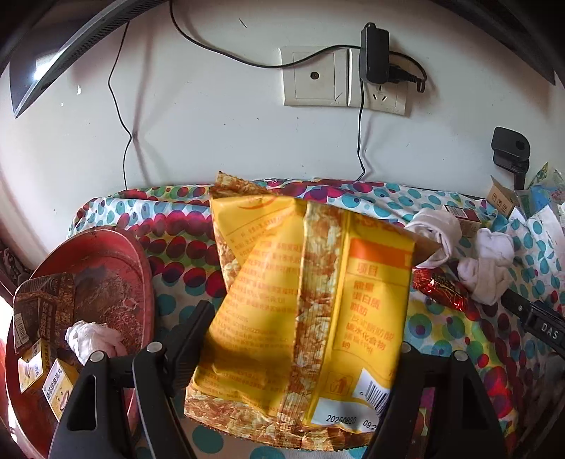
what depth is the spot at pixel x=323, y=287 at
Measure in cm. Answer: About 6.9 cm.
what depth is the dotted cloth located at x=176, y=226 at
Measure in cm. Answer: About 25.2 cm.
what depth is the red round tray located at x=116, y=268 at
Measure in cm. Answer: About 22.0 cm.
what depth is the crinkled yellow snack packet located at x=304, y=304 at
Measure in cm. Answer: About 7.0 cm.
what depth is the spot at pixel x=385, y=321 at
Measure in cm. Answer: About 6.5 cm.
what depth is the spot at pixel x=127, y=340 at
Measure in cm. Answer: About 15.7 cm.
Checking: how far is the dotted cloth located at x=176, y=226 from the red round tray located at x=116, y=268? Measure in cm. Answer: About 10.1 cm.
